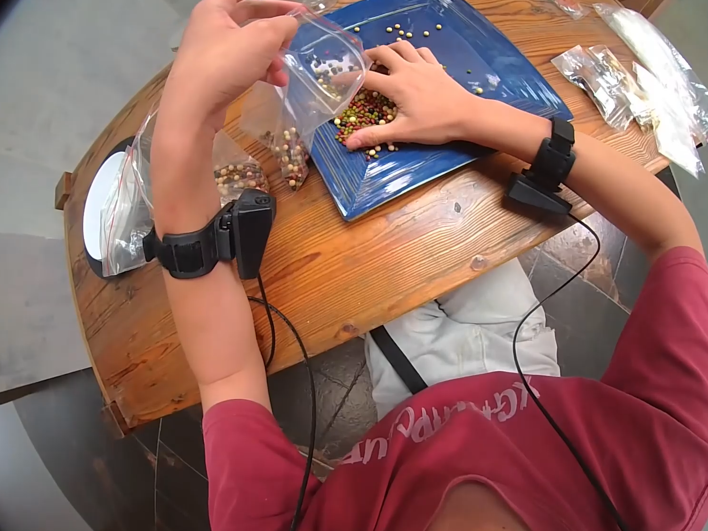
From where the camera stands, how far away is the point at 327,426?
1.079m

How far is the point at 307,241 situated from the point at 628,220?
33.6cm

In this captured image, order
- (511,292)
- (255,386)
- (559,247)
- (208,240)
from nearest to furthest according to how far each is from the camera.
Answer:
(208,240) → (255,386) → (511,292) → (559,247)

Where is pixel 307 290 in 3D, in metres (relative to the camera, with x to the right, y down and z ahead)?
(-0.052, 0.027, 0.322)

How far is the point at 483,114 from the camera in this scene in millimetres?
232

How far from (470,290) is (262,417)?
0.318 meters

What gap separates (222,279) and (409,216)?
196 mm

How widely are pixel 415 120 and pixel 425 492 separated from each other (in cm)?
33.4

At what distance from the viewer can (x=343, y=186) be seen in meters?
0.295

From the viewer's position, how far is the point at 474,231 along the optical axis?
294 millimetres

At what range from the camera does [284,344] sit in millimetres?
324

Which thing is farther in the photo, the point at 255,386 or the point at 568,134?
the point at 255,386

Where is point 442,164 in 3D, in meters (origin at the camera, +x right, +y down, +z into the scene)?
(0.092, -0.107, 0.284)

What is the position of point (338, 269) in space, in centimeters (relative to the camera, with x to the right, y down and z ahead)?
(-1.7, 0.5, 31.6)

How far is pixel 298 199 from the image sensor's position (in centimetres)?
32.7

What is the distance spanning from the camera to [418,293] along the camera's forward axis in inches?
11.88

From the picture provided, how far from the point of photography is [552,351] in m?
0.373

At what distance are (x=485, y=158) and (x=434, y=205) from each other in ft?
0.280

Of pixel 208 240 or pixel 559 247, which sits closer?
pixel 208 240

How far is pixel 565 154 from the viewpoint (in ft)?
0.639

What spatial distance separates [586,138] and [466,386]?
0.305 metres

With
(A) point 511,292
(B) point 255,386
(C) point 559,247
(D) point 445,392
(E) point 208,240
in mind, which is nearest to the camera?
(E) point 208,240

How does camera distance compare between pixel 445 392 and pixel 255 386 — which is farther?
pixel 445 392
